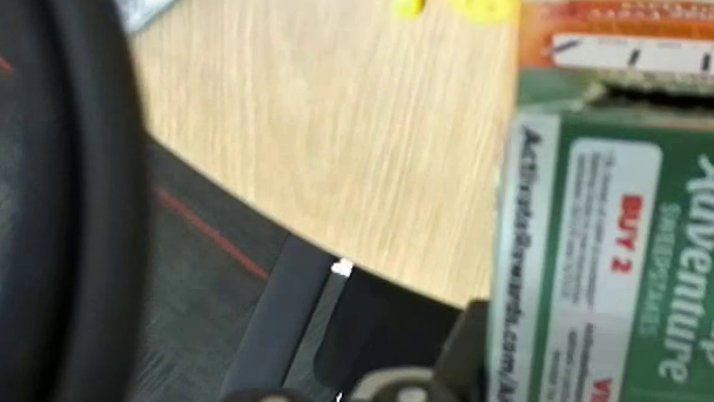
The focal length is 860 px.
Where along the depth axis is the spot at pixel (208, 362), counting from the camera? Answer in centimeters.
153.5
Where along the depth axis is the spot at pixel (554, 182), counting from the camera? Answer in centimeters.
10.9
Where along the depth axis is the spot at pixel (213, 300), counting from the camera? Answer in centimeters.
147.0
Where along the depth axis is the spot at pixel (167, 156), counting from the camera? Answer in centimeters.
135.3
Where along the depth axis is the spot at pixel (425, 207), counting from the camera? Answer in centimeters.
44.5
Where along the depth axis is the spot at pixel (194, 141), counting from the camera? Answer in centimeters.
45.6
